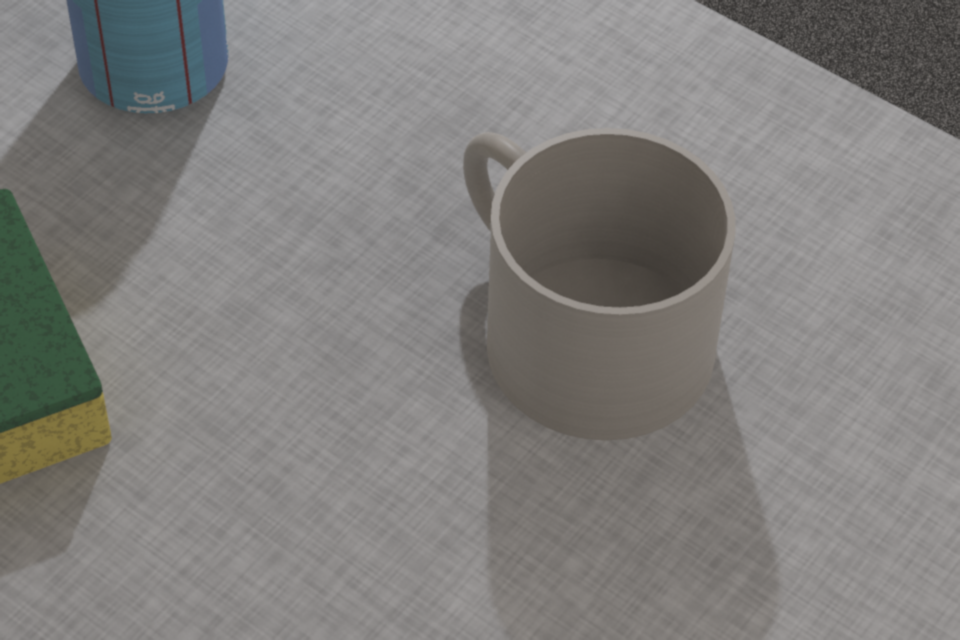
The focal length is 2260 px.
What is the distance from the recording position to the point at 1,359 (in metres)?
0.846

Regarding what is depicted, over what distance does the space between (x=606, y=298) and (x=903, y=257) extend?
0.127 m

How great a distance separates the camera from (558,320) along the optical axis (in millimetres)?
822

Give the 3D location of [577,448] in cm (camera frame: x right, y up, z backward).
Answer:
(3.8, -4.9, -87.0)

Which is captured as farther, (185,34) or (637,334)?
(185,34)

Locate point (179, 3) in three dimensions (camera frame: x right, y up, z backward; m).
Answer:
(-0.123, 0.129, -0.924)

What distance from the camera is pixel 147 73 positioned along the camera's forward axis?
37.32 inches

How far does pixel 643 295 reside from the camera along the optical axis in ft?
2.993

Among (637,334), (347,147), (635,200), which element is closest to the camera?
(637,334)

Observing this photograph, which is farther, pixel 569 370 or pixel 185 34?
pixel 185 34

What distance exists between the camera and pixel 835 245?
3.069 feet

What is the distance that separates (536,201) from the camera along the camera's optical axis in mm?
881

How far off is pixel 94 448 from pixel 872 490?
0.297m

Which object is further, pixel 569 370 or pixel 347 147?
pixel 347 147

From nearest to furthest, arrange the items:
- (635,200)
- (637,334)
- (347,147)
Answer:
1. (637,334)
2. (635,200)
3. (347,147)

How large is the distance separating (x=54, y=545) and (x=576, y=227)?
241 millimetres

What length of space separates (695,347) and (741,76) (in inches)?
7.51

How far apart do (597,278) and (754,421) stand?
90 millimetres

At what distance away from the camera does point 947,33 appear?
7.627ft

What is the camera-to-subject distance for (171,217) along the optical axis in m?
0.939

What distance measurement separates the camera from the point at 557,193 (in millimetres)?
885

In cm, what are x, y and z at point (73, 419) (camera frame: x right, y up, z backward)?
(-15.2, -3.7, -84.4)
